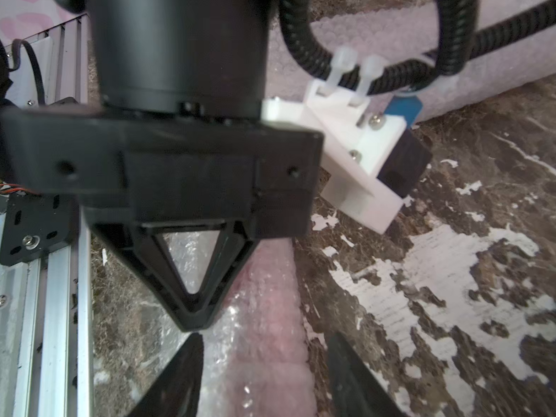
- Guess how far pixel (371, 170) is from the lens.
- approx. 0.106 m
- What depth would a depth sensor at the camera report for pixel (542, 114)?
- approx. 0.222 m
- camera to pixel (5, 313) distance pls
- approx. 0.190 m
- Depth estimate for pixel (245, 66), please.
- approx. 0.070 m
